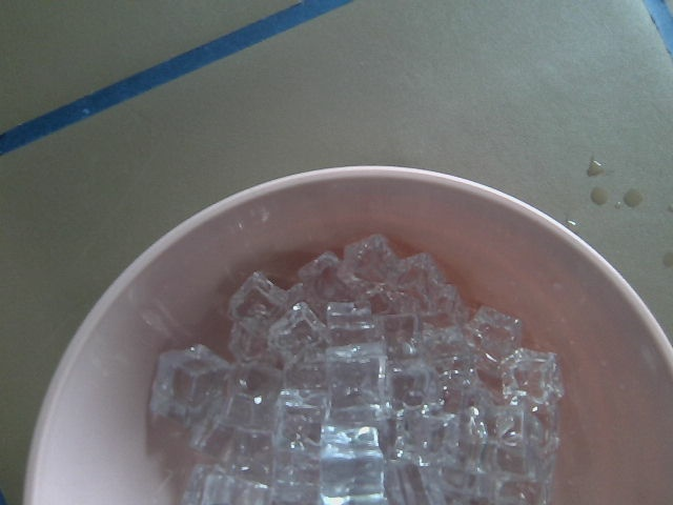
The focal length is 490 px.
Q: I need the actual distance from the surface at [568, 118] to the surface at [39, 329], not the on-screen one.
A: ~11.4 inches
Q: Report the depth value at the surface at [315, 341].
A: ~7.9 inches
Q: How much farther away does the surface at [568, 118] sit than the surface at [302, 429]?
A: ~2.4 inches
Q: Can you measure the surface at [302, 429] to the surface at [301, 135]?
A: ~5.6 inches
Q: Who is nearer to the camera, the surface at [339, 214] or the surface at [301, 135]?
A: The surface at [339, 214]
